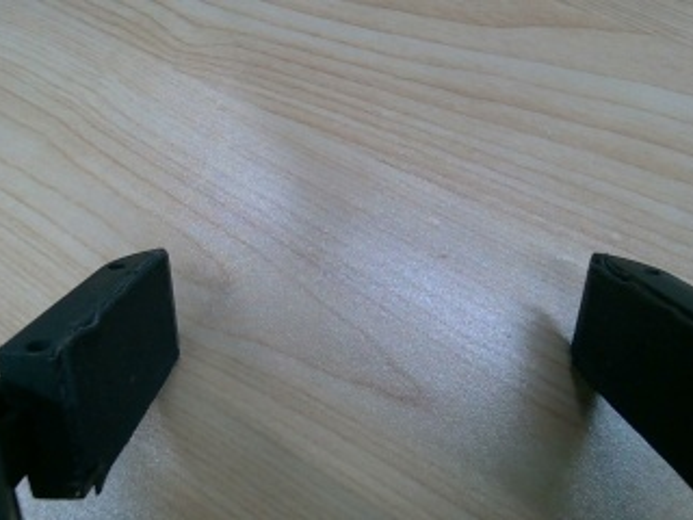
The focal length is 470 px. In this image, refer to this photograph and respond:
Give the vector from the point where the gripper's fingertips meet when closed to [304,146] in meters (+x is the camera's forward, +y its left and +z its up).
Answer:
(0.012, 0.017, 0.039)

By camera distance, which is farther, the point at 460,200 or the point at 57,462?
the point at 460,200

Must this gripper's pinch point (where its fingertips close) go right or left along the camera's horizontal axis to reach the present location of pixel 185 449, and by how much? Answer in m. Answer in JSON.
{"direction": "left", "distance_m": 0.038}

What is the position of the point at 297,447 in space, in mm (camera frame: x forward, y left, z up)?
(92, 10, -37)

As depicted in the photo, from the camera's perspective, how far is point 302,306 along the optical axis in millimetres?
105

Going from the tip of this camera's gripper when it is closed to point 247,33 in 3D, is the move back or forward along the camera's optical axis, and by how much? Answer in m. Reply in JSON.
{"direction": "forward", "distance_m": 0.031}

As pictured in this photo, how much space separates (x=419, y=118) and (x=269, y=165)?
0.142 feet

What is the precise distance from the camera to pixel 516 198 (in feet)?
0.391

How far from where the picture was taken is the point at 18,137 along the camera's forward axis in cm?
12.4

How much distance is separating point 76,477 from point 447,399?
67 millimetres

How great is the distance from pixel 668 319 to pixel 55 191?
5.21 inches

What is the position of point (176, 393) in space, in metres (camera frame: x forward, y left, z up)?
(0.095, 0.035, -0.027)

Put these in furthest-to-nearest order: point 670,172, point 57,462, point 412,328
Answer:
point 670,172
point 412,328
point 57,462

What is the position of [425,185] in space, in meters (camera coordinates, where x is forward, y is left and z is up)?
(0.120, -0.020, 0.019)

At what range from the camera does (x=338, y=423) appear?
0.308 ft

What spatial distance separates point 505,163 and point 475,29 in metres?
0.052

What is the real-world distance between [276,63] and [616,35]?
106 mm

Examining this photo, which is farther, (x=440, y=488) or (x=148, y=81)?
(x=148, y=81)

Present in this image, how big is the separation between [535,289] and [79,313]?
92mm

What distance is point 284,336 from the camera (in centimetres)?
10.1

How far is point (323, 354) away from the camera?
10.0cm

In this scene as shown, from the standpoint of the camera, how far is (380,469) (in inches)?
3.56

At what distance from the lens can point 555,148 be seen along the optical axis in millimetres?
127

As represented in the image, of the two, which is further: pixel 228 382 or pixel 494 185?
pixel 494 185

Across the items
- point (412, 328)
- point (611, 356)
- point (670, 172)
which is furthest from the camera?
point (670, 172)

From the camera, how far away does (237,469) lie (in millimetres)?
90

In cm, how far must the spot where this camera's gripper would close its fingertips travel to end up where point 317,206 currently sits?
2.6
